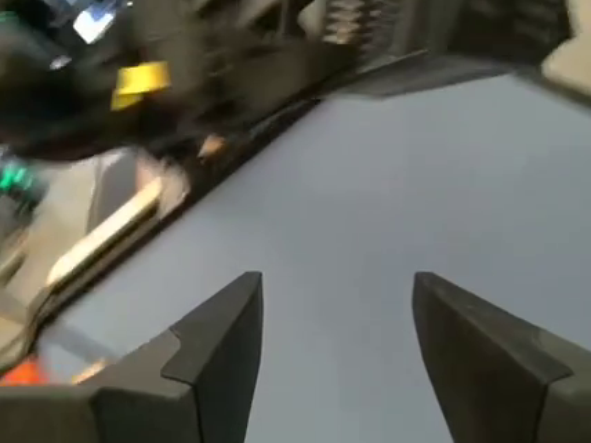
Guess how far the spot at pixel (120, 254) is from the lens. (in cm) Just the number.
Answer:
68.2
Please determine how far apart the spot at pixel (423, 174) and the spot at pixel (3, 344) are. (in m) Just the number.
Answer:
3.049
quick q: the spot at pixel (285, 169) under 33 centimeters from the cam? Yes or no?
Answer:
no
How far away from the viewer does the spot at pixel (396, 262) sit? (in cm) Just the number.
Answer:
38.6
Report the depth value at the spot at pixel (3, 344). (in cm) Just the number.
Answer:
268.8
